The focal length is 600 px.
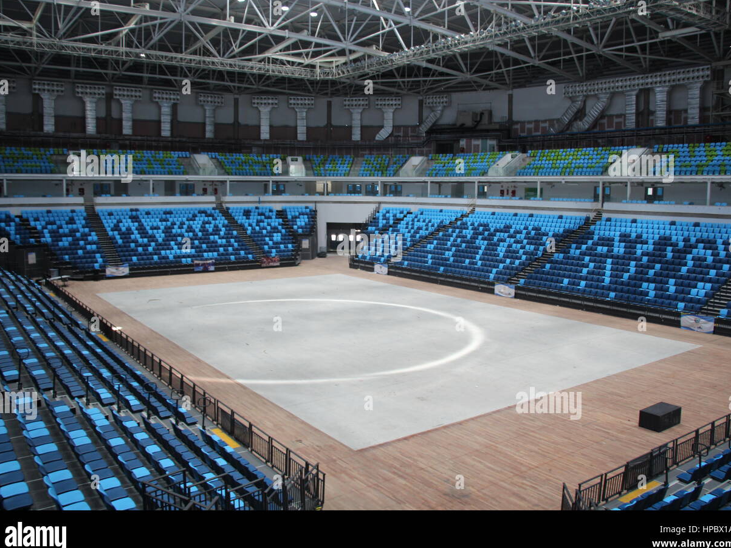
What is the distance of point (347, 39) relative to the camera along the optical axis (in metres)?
33.9

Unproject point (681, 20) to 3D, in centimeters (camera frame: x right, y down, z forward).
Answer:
(1494, -1199, 2834)

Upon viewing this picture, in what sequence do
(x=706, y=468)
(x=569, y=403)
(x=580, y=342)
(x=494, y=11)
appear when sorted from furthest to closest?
(x=494, y=11) > (x=580, y=342) > (x=569, y=403) > (x=706, y=468)

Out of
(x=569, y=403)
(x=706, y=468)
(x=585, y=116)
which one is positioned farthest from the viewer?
(x=585, y=116)

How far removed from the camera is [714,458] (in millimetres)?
11464

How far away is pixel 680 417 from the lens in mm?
14395

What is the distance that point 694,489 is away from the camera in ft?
31.1

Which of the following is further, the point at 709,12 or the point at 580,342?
the point at 709,12

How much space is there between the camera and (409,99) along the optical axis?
52133mm

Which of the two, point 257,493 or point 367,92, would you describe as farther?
point 367,92

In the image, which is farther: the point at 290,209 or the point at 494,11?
the point at 290,209

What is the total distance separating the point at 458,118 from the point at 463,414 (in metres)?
38.4

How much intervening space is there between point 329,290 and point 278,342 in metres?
11.3

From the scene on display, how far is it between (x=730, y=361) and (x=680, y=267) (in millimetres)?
8903

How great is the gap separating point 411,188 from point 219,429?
3795 cm

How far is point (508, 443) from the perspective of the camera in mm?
13151

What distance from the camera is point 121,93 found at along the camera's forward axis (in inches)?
1890

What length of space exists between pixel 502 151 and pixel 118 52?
1099 inches

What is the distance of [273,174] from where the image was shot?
162ft

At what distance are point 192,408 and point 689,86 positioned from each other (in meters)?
37.8

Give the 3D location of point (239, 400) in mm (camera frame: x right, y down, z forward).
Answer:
(-3291, 3317, 15772)

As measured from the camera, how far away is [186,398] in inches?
586
